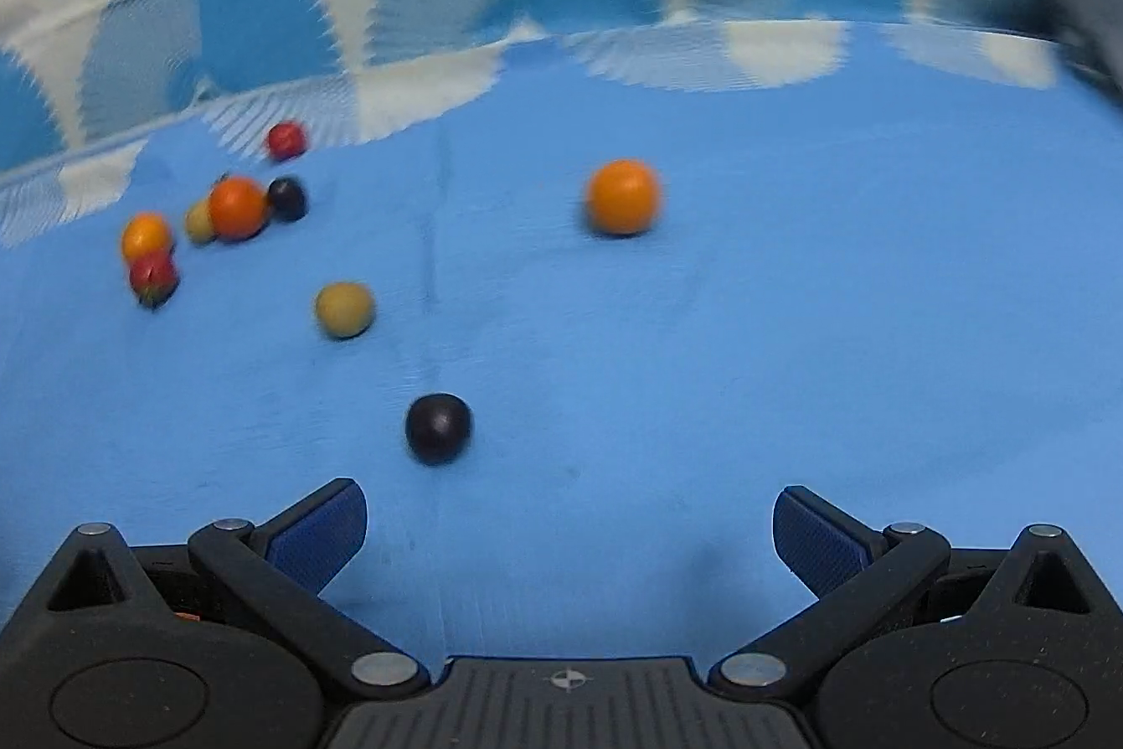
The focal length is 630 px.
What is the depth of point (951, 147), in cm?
37.2
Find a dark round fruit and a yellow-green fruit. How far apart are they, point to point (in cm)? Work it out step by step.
Dark round fruit: pixel (438, 428), depth ≈ 21.2 cm
Yellow-green fruit: pixel (343, 310), depth ≈ 26.1 cm
Offset in the image plane ≈ 6.9 cm
Depth offset = 26.1 − 21.2 = 4.9 cm
Total distance = √(offset in the image plane² + depth offset²) = √(6.9² + 4.9²) = 8.5 cm
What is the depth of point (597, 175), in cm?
29.7
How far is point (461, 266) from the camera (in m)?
0.308
